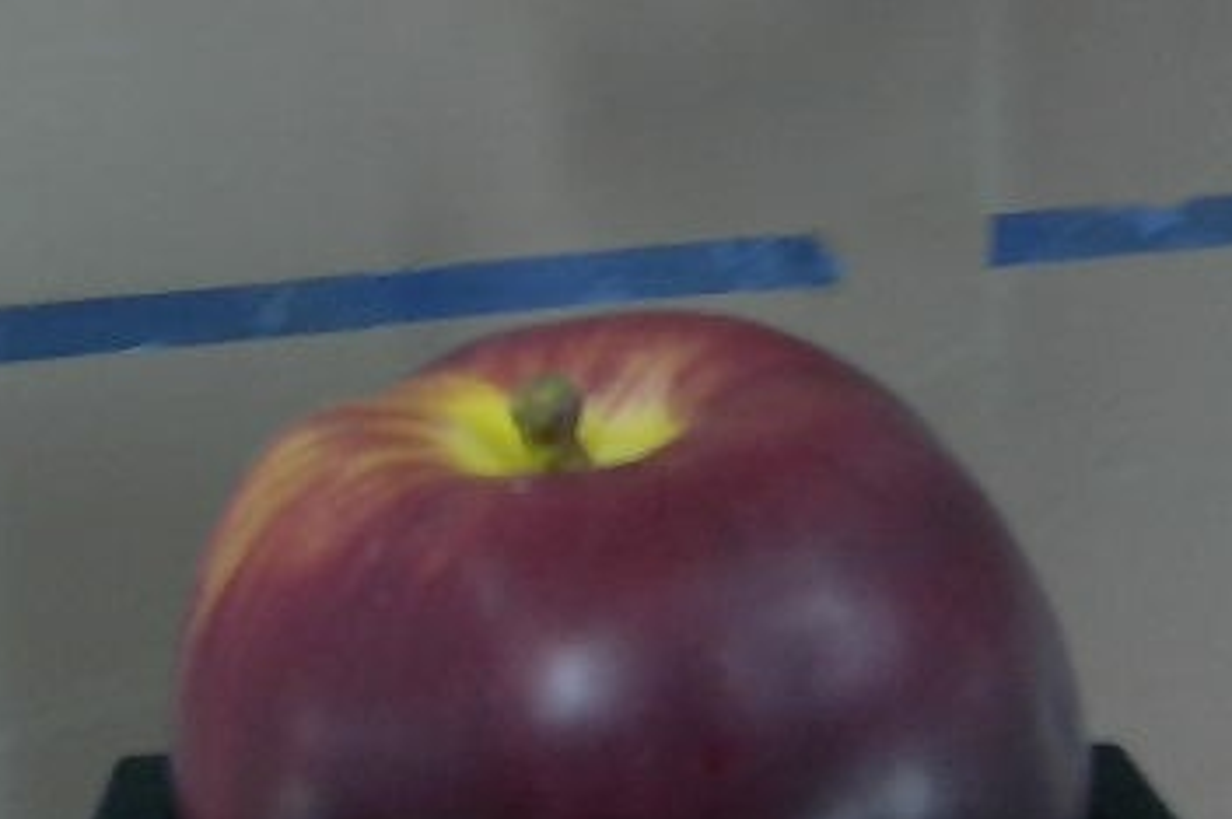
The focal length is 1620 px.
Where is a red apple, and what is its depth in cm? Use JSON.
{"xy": [628, 684], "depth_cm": 13.5}
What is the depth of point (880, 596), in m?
0.148
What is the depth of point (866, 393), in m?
0.183
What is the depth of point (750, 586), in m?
0.141
